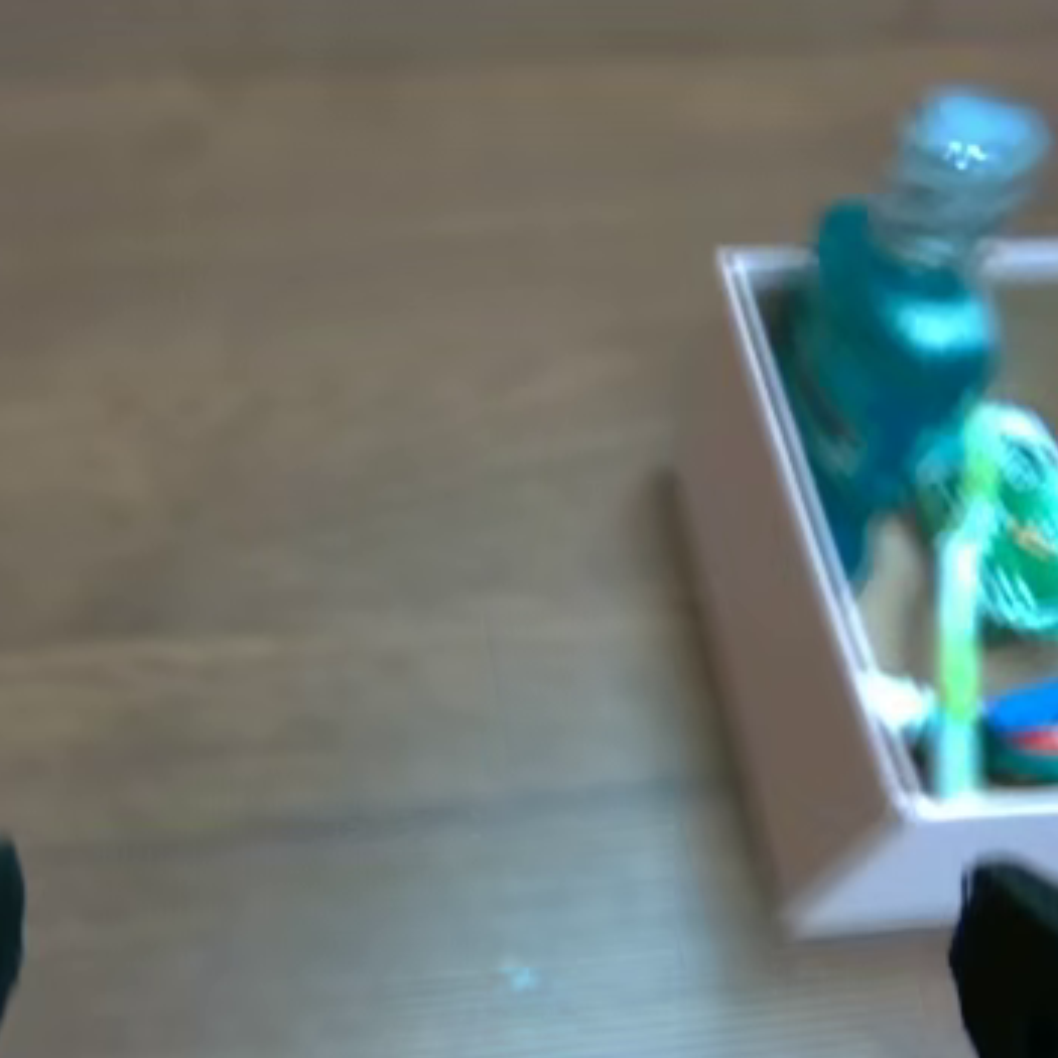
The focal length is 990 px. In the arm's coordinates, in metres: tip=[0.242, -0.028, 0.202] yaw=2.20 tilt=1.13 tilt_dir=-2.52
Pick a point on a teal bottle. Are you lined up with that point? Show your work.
Teal bottle: pixel (893, 349)
Where the gripper would land if lowered vertically: below the picture
Gap right in the picture ≈ 0.109 m
Gap up in the picture ≈ 0.170 m
Picture right, in the arm's axes = (cos(yaw), sin(yaw)) = (cos(2.20), sin(2.20)) = (-0.589, 0.808)
Picture up, in the arm's axes = (-sin(yaw), cos(yaw)) = (-0.808, -0.589)
Move = gap right × picture right + gap up × picture up = 0.109 × (-0.589, 0.808) + 0.170 × (-0.808, -0.589) = (-0.202, -0.012) m
Target = tip + move = (0.242, -0.028) + (-0.202, -0.012) = (0.040, -0.040) m
Distance to move = √((-0.202)² + (-0.012)²) = 0.202 m
Lined up (within 0.02 m)? 0.202 ≥ 0.02, so no
